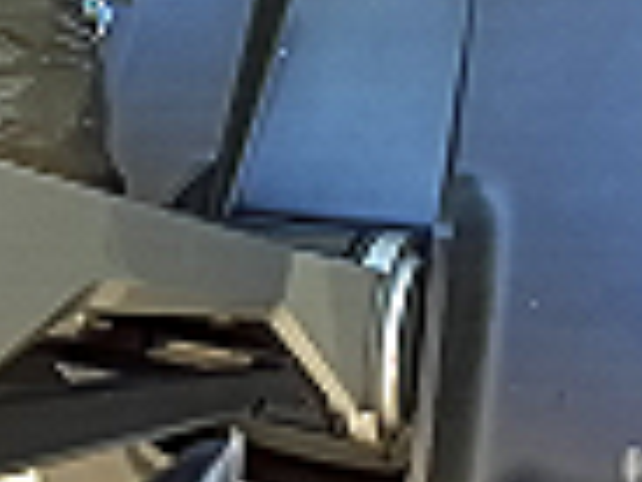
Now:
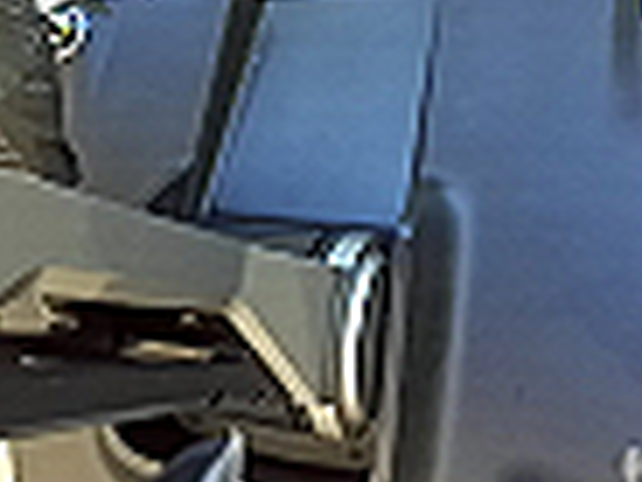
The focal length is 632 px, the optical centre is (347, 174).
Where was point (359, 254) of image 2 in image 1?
[395, 256]
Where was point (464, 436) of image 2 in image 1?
[506, 445]
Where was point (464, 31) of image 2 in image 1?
[494, 26]
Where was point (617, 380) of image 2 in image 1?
out of view
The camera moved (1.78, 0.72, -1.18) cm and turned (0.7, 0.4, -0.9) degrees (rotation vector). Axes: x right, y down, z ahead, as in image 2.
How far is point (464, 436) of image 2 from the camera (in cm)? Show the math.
In image 1: (506, 445)
Lens distortion: small
Corrected for the turn = (506, 445) rotated by (-0.7, -0.4, 0.9) degrees = (498, 456)
Disparity in x = 498 - 464 = 34 px
Pixels from centre = 498 - 347 = 151 px
Depth = (focal length × move right - pixels from centre × move ahead) / disparity = (632 × 1.78 - 151 × (-1.18)) / 34 = (1124.96 - (-178.18)) / 34 = 1303.14 / 34 = 38.3 cm
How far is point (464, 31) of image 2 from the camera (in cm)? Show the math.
In image 1: (494, 26)
Lens distortion: small
Corrected for the turn = (494, 26) rotated by (-0.7, -0.4, 0.9) degrees = (491, 37)
Disparity in x = 491 - 464 = 27 px
Pixels from centre = 491 - 347 = 144 px
Depth = (focal length × move right - pixels from centre × move ahead) / disparity = (632 × 1.78 - 144 × (-1.18)) / 27 = (1124.96 - (-169.92)) / 27 = 1294.88 / 27 = 48.0 cm
